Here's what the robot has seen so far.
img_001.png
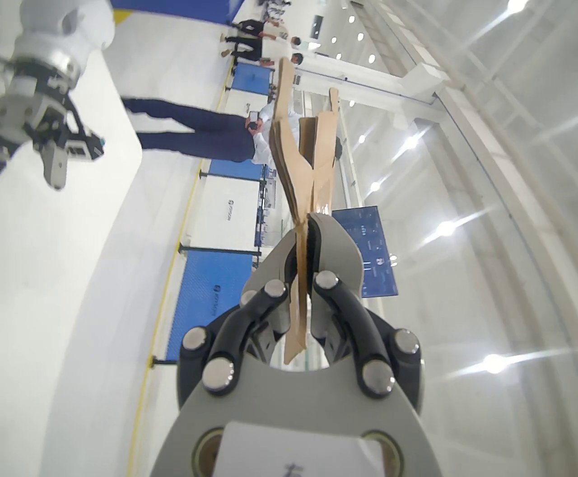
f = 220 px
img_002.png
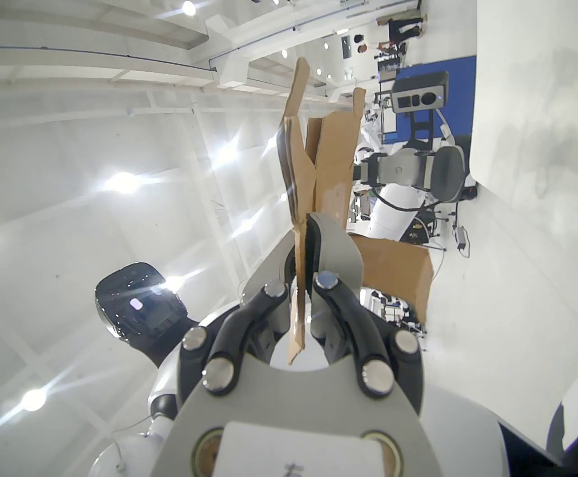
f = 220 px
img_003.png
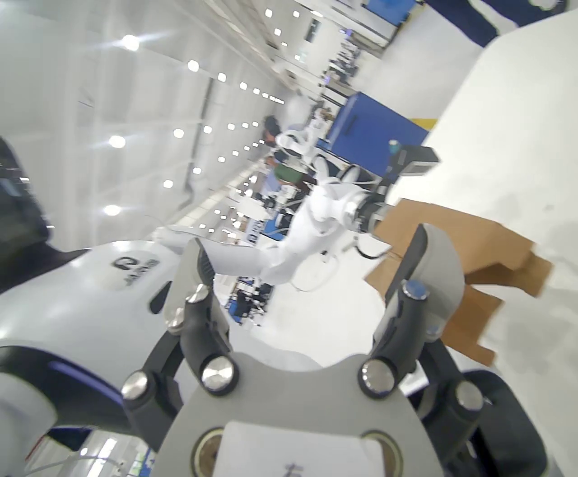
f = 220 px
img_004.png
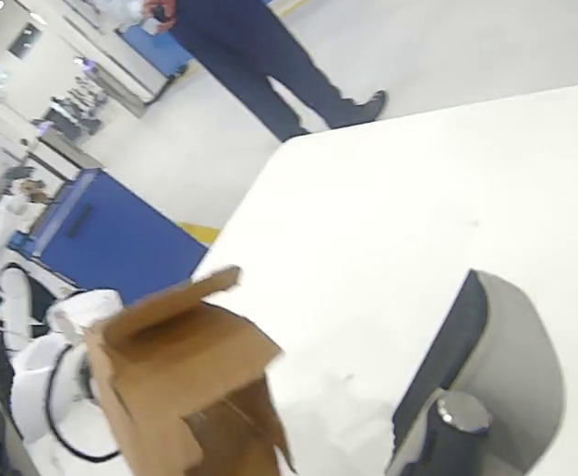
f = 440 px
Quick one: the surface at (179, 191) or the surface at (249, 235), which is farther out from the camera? The surface at (179, 191).
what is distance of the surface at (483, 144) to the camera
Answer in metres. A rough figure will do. About 0.6 m.
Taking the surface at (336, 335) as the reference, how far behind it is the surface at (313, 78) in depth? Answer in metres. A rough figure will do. About 1.4 m.
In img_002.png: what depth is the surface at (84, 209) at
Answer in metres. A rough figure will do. About 3.1 m.
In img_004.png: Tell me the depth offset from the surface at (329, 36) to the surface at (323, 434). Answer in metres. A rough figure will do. About -2.8 m.
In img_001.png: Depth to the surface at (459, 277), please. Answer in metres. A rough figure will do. About 2.7 m.
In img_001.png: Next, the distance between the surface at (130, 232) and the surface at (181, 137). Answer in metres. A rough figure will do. About 1.1 m.
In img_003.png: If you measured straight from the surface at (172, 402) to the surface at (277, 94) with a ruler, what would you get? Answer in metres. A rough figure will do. About 7.8 m.
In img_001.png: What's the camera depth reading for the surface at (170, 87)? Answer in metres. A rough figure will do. About 2.5 m.
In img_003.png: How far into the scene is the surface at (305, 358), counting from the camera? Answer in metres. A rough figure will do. About 0.4 m.
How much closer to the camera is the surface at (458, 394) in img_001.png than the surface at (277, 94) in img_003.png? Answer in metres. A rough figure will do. 4.2 m.
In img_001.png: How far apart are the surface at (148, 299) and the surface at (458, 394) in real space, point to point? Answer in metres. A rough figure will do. About 3.9 m.
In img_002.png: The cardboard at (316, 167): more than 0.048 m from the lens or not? Yep.
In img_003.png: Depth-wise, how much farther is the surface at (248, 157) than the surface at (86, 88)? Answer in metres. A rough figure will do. About 4.2 m.
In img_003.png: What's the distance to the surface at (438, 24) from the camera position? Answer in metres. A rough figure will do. About 2.9 m.
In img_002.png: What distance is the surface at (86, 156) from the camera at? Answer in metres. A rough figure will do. About 3.1 m.
